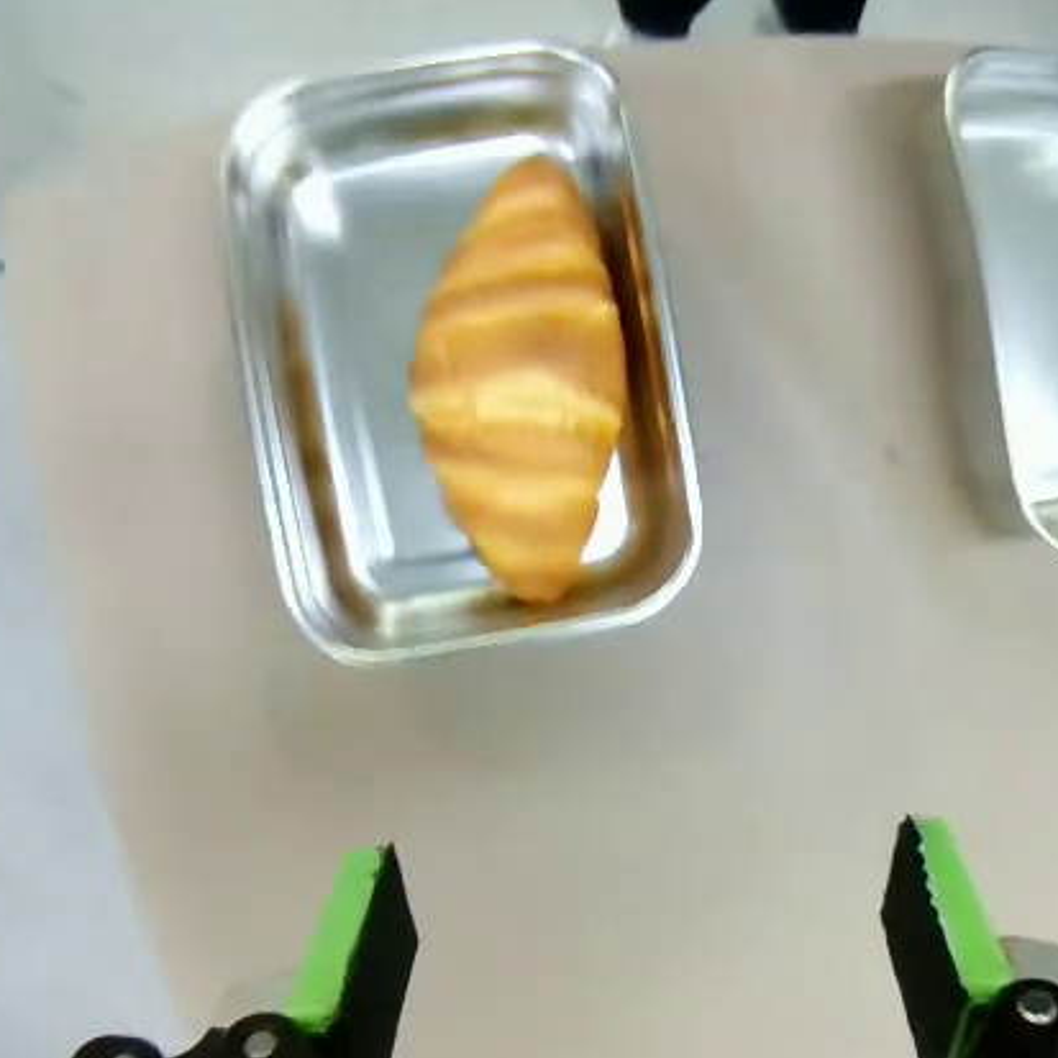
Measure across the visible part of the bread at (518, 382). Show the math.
Real size ≈ 6.8 cm
Endpoints: (410, 390), (627, 375)
Size in the image = √((627 − 410)² + (390 − 375)²) = 218 px
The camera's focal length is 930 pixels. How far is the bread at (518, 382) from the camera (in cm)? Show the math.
Depth = focal length × real size ÷ size in the image = 930 × 6.8 ÷ 218 = 29.0 cm
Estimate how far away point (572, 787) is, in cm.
34.2
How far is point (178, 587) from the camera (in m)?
0.320
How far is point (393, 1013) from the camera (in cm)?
12.2
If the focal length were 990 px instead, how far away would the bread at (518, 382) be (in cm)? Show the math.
Depth = focal length × real size ÷ size in the image = 990 × 6.8 ÷ 218 = 30.9 cm
